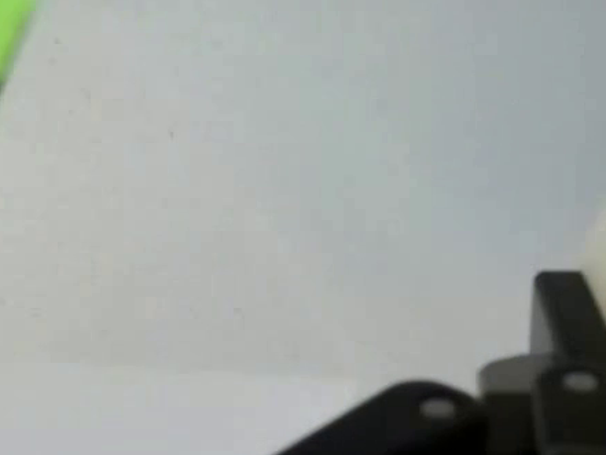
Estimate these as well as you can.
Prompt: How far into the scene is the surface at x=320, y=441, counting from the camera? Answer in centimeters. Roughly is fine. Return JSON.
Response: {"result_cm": 11}

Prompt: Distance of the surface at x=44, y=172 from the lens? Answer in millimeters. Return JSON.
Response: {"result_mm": 233}

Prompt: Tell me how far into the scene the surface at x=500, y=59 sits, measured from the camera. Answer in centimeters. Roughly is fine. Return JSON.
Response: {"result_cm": 26}

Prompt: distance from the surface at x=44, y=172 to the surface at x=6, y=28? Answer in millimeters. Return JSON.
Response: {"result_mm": 154}

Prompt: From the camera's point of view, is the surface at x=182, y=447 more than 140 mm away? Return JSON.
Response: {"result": true}

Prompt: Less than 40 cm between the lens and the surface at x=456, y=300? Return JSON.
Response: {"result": true}

